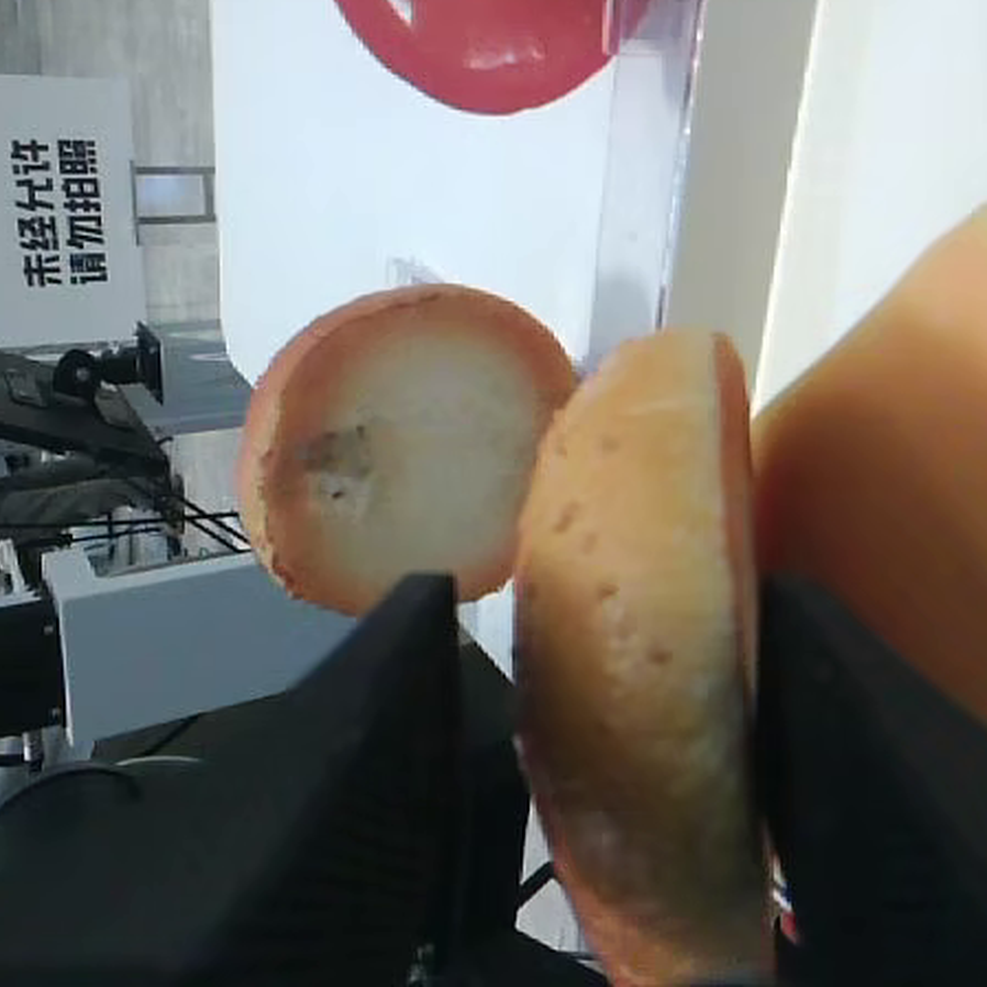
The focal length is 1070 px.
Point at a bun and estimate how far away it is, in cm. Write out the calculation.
Location: (398, 416)
Endpoints: (337, 610), (450, 287)
Apparent size = sqrt((450 - 337)^2 + (610 - 287)^2) = 342 px
Physical size: about 9.2 cm
Depth = focal length * physical size / apparent size = 1070 * 9.2 / 342 = 28.8 cm
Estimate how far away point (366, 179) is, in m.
0.451
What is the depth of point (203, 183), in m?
3.176
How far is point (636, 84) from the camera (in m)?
0.241
